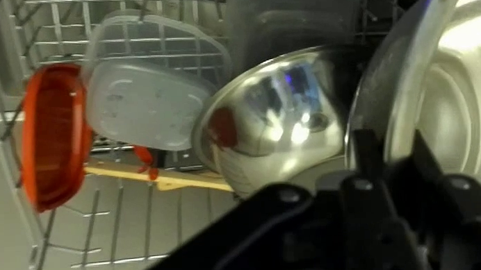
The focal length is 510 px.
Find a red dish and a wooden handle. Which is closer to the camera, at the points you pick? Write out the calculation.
Red dish: at (53, 136), depth ≈ 56.7 cm
Wooden handle: at (154, 175), depth ≈ 65.6 cm
Compare the depths: 56.7 < 65.6
Answer: red dish
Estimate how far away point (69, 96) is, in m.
0.582
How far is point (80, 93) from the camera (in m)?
0.583
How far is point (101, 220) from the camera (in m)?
0.743
